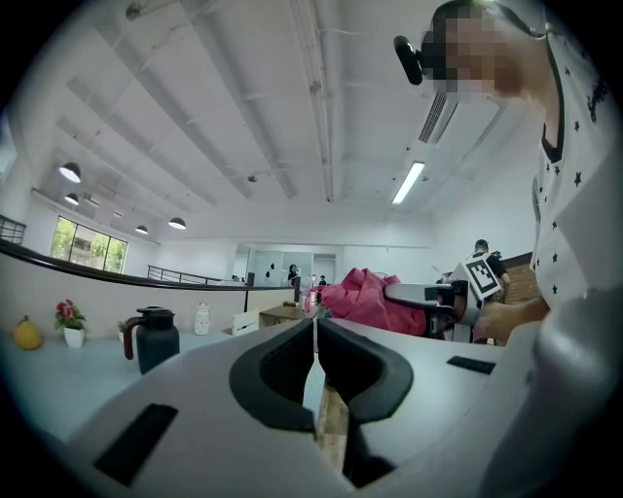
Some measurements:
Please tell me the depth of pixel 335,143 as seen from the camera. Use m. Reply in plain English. The camera sees pixel 335,143 at a depth of 2.27 metres.
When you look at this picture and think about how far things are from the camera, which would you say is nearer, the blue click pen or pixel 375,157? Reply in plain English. The camera can't see the blue click pen from here.
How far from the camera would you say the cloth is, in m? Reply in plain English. Relative to the camera, the cloth sits at a depth of 0.20 metres.
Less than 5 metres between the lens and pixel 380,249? Yep
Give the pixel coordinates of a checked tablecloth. This image doesn't seem to have a checked tablecloth in it.
